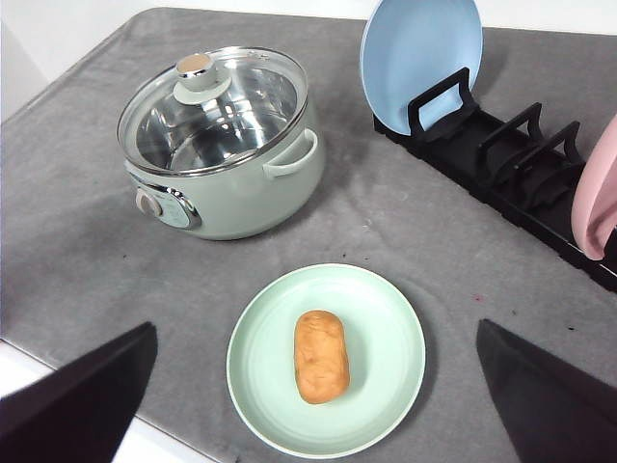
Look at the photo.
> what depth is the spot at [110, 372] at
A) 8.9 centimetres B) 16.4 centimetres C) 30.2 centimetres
A
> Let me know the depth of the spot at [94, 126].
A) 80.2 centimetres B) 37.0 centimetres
A
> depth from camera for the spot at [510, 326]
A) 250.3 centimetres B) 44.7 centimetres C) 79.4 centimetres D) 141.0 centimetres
B
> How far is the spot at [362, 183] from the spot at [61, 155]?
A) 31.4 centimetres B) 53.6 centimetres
B
